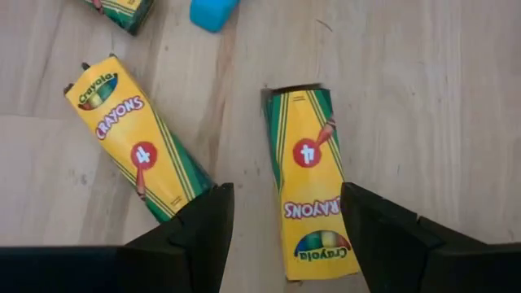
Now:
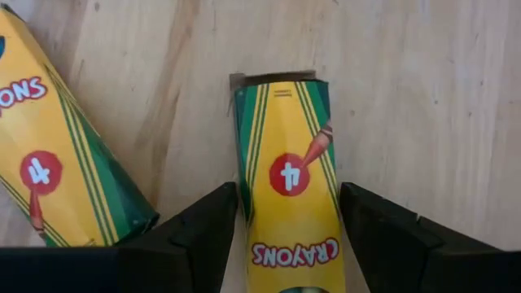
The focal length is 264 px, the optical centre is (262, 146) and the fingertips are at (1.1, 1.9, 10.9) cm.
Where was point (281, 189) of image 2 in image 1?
[301, 163]
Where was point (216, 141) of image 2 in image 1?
[253, 134]
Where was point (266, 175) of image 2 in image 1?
[290, 154]
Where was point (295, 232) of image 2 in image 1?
[314, 192]
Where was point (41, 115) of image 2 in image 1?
[142, 120]
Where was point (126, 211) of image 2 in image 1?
[199, 179]
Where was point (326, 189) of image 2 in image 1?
[334, 162]
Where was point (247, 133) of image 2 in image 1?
[275, 127]
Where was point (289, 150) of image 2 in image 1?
[305, 136]
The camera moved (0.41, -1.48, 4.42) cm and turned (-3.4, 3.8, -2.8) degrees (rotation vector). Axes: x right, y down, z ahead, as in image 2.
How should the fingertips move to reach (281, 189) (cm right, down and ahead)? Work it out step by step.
In image 1: (301, 163)
Lens distortion: small
Corrected for the turn = (301, 163) rotated by (3.4, -3.8, 2.8) degrees = (283, 149)
Shift in y = 149 - 189 = -40 px
Pixels from centre = 149 - 146 = 3 px
Depth = (focal length * move down - pixels from centre * move ahead) / shift = (264 * (-1.48) - 3 * 4.42) / (-40) = (-390.72 - 13.26) / (-40) = -403.98 / (-40) = 10.1 cm
Right of the camera = (x - centre x) * depth / focal length = (281 - 262) * 10.1 / 264 = 0.7 cm
Down from the camera = (y - centre y) * depth / focal length = (189 - 146) * 10.1 / 264 = 1.6 cm
Offset = (right, down, depth) - fingertips = (0.7, 1.6, 10.1) - (1.1, 1.9, 10.9) = (-0.4, -0.3, -0.8) cm
Would the fingertips close on that exact spot? yes
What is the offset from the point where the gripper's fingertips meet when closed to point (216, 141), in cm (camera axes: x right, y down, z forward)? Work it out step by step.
In image 1: (253, 134)
Lens distortion: small
Corrected for the turn = (253, 134) rotated by (3.4, -3.8, 2.8) degrees = (236, 117)
Shift in y = 117 - 141 = -24 px
Pixels from centre = 117 - 146 = -29 px
Depth = (focal length * move down - pixels from centre * move ahead) / shift = (264 * (-1.48) - (-29) * 4.42) / (-24) = (-390.72 - (-128.18)) / (-24) = -262.54 / (-24) = 10.9 cm
Right of the camera = (x - centre x) * depth / focal length = (216 - 262) * 10.9 / 264 = -1.9 cm
Down from the camera = (y - centre y) * depth / focal length = (141 - 146) * 10.9 / 264 = -0.2 cm
Offset = (right, down, depth) - fingertips = (-1.9, -0.2, 10.9) - (1.1, 1.9, 10.9) = (-3.0, -2.1, 0.0) cm
Would the fingertips close on that exact spot? no
